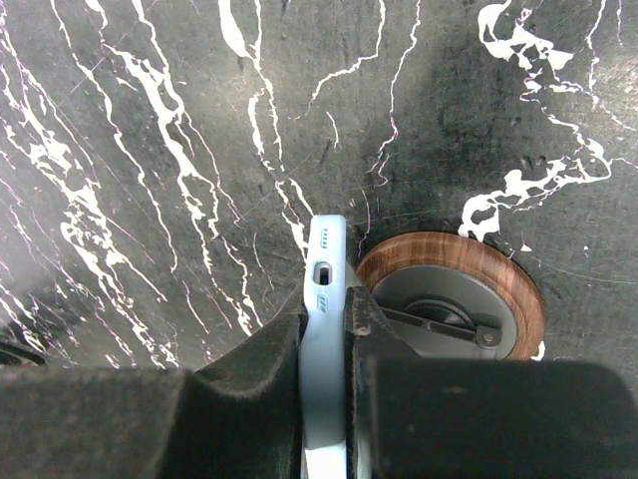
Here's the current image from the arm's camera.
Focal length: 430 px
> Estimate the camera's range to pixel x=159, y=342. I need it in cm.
37.7cm
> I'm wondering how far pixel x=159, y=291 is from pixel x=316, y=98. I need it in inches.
8.3in
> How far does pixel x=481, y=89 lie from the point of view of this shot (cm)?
14.4cm
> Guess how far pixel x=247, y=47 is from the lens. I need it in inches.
6.8in
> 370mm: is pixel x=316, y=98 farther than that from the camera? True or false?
false
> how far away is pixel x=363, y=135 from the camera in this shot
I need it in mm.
175mm
